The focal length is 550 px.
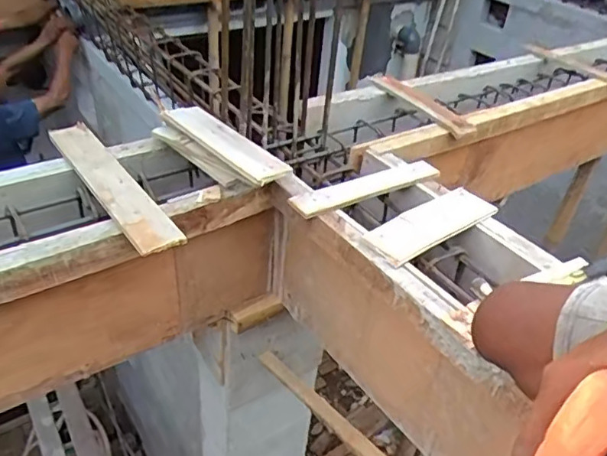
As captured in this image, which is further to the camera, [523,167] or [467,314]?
[523,167]

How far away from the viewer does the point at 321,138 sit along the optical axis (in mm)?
1265

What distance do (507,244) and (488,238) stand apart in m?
0.037

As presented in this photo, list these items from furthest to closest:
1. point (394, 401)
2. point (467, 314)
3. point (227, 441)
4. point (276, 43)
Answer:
1. point (227, 441)
2. point (276, 43)
3. point (394, 401)
4. point (467, 314)

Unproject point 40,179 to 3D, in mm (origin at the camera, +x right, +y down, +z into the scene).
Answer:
(-451, -83, 938)

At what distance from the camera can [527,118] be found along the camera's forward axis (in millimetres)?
1468

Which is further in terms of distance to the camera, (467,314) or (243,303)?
(243,303)

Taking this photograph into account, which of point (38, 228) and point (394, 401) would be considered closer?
point (38, 228)

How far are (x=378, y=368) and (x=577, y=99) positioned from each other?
1.048 metres

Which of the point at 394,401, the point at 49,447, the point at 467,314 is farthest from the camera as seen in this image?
the point at 49,447

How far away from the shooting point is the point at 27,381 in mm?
957

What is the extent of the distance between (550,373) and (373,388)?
749 millimetres

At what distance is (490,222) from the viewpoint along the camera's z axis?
3.289ft

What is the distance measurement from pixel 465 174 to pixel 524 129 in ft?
0.743

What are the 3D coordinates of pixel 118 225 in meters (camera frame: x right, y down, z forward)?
(-0.295, -0.004, 0.874)

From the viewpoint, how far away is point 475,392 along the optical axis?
2.719 feet

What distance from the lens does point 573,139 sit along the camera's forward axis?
1751mm

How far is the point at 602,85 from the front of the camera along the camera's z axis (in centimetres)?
159.4

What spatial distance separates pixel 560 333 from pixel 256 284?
766 mm

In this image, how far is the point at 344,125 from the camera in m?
1.324

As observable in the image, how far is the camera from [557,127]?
162.6 cm

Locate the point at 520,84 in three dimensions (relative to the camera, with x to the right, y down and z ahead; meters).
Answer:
(0.670, -0.441, 1.686)

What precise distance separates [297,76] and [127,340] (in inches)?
25.25
